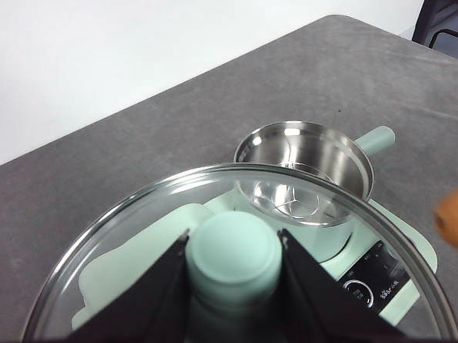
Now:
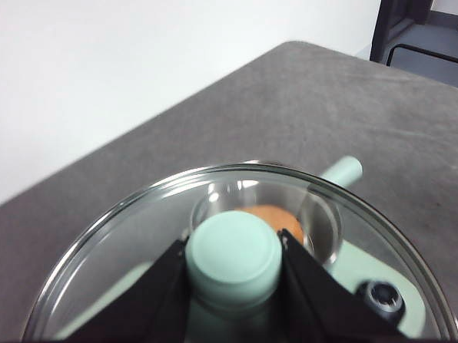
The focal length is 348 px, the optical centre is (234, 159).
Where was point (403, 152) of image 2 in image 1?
[434, 131]
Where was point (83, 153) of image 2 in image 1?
[130, 104]
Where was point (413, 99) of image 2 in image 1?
[451, 82]
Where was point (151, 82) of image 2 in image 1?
[198, 42]
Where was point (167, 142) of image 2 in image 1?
[207, 101]
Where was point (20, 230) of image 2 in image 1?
[74, 164]
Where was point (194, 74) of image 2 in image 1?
[237, 39]
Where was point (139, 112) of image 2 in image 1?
[183, 70]
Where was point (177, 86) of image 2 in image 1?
[220, 49]
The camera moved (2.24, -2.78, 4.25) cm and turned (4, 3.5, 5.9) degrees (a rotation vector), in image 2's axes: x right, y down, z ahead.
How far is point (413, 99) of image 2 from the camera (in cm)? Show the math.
Match in image 1: (451, 82)
Lens distortion: small
Corrected for the turn = (451, 82) rotated by (-4, -3.5, -5.9) degrees = (412, 90)
Shift in y = 90 − 99 = -9 px, too small to triangulate
Depth ≈ 76.3 cm
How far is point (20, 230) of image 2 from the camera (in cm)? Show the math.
Match in image 1: (74, 164)
Lens distortion: small
Corrected for the turn = (74, 164) rotated by (-4, -3.5, -5.9) degrees = (49, 207)
Shift in x = 49 − 20 = 29 px
Pixels from centre = 49 − 234 = -185 px
Depth = (focal length × move right − pixels from centre × move ahead) / shift = (348 × 2.24 − (-185) × 4.25) / 29 = (779.52 − (-786.25)) / 29 = 1565.77 / 29 = 54.0 cm
